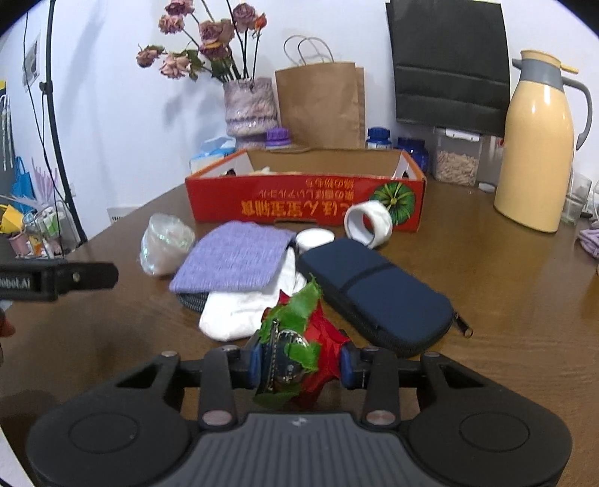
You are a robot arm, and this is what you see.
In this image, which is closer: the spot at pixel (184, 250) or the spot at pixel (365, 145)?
The nearer to the camera, of the spot at pixel (184, 250) and the spot at pixel (365, 145), is the spot at pixel (184, 250).
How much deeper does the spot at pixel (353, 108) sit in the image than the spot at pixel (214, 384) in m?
The difference in camera distance, the spot at pixel (353, 108) minus the spot at pixel (214, 384), is 0.480 m.
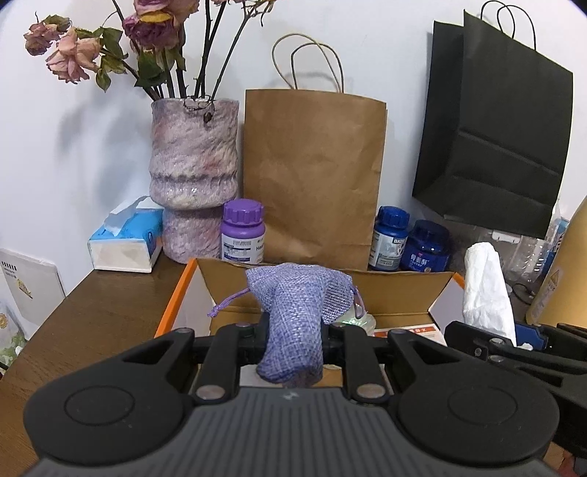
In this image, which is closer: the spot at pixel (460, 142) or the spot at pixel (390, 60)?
The nearer to the camera, of the spot at pixel (460, 142) and the spot at pixel (390, 60), is the spot at pixel (460, 142).
